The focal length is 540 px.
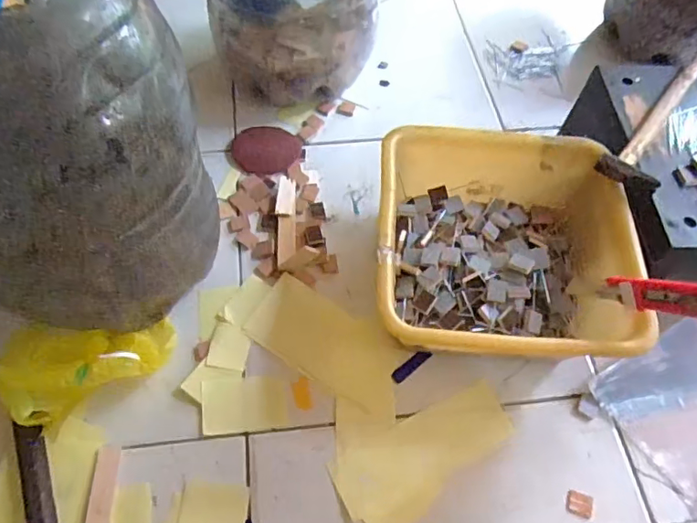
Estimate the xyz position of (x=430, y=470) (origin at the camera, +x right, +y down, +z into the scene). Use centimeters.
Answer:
(8.6, 21.9, 56.4)

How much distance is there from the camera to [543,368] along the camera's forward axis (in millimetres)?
610

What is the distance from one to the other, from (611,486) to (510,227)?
30.4 cm

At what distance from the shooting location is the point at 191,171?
0.497 metres

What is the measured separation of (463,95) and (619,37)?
0.893 feet

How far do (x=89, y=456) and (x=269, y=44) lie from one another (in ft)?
1.747

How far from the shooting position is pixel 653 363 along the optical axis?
0.605 metres

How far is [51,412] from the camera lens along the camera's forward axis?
51.8 cm

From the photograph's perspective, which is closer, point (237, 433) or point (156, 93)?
point (156, 93)

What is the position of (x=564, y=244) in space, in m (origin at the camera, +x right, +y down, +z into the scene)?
(0.260, -0.020, 0.650)

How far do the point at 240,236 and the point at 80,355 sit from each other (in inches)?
9.25

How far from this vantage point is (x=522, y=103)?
83.4 centimetres

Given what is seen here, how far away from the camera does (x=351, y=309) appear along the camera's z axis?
64.5cm

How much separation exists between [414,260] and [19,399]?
0.427 meters

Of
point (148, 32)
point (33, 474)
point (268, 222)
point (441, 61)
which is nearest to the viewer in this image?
point (148, 32)

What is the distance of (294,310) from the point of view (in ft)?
2.074

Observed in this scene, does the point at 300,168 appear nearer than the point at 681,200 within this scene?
No

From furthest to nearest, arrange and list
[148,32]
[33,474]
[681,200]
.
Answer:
1. [681,200]
2. [33,474]
3. [148,32]

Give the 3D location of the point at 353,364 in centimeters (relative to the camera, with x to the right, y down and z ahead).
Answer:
(0.6, 11.5, 59.9)

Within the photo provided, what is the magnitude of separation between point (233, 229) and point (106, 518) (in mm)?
349

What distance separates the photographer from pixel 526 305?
0.598 meters

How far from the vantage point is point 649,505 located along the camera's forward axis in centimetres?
55.4

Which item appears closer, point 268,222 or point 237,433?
point 237,433
